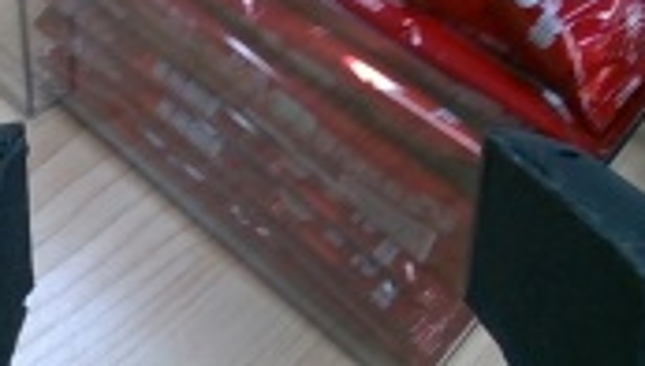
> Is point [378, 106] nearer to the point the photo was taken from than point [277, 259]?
Yes.
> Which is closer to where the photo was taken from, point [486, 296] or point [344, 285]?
Pretty sure it's point [486, 296].
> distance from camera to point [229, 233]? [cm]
23.2 centimetres from the camera.
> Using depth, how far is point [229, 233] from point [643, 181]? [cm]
I get 14.9 centimetres.
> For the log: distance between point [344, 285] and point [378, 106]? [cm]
5.6 centimetres or so.
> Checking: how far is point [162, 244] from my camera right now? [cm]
23.4 centimetres from the camera.
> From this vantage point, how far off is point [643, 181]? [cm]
It's about 29.8 centimetres away.
